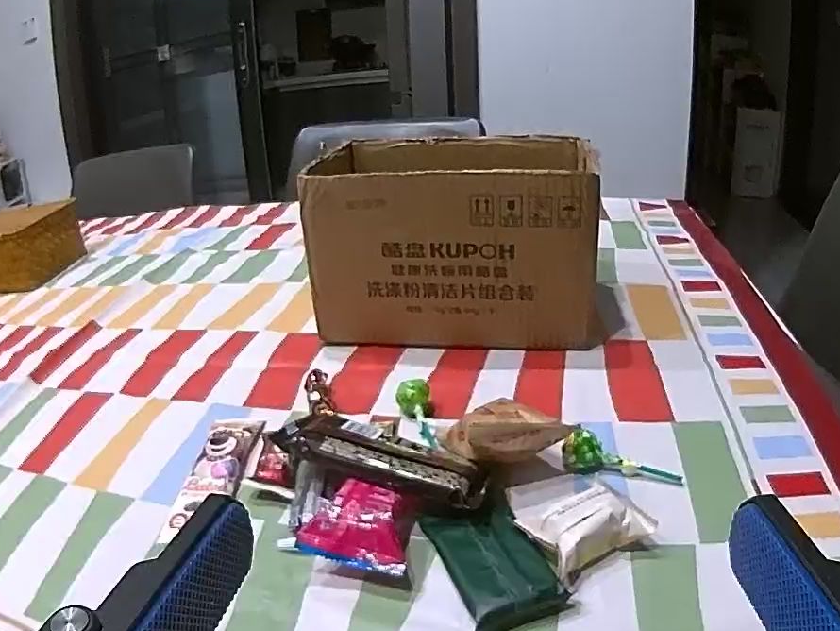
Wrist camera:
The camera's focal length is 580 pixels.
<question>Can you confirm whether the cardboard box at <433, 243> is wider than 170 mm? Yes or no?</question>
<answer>Yes</answer>
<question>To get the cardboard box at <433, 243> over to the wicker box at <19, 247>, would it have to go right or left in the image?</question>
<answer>left</answer>
